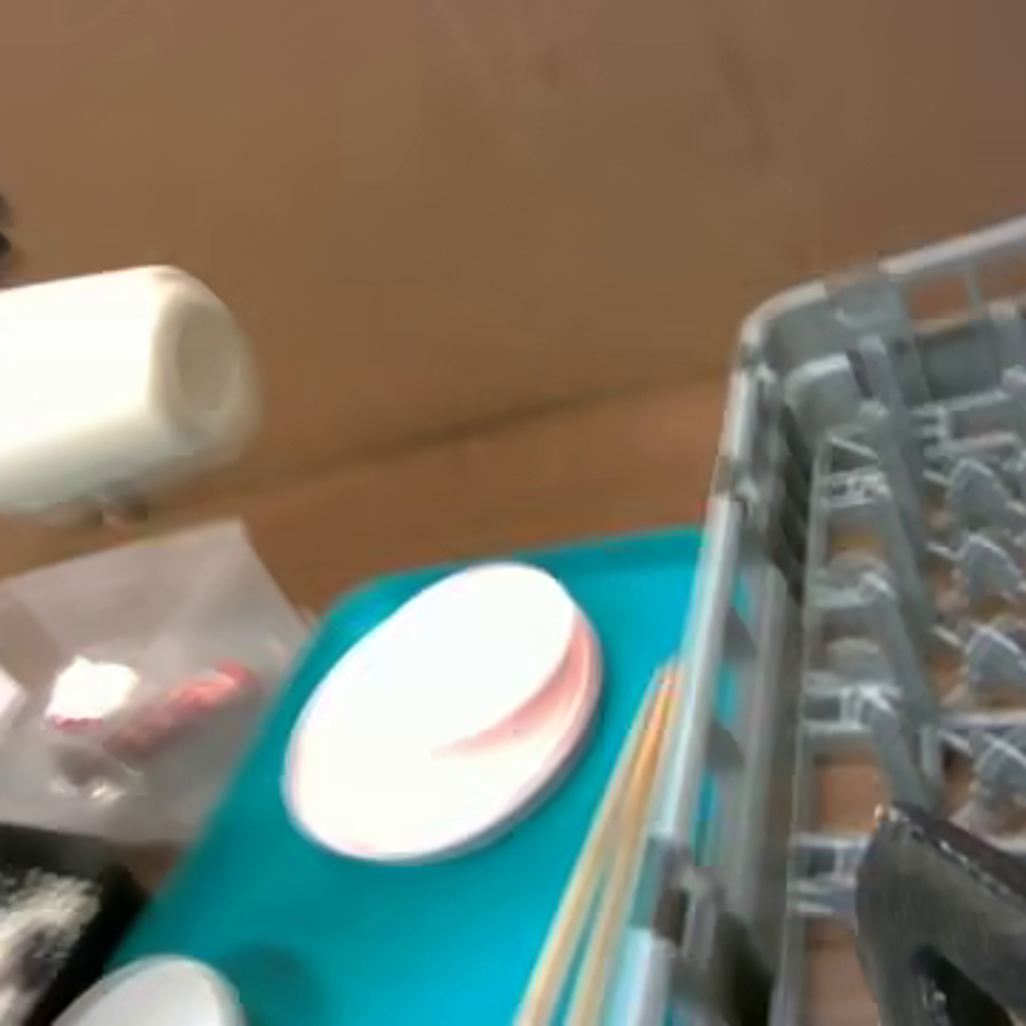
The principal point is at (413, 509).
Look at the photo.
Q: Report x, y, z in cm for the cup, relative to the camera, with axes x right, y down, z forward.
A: (-9.3, -3.6, 27.1)
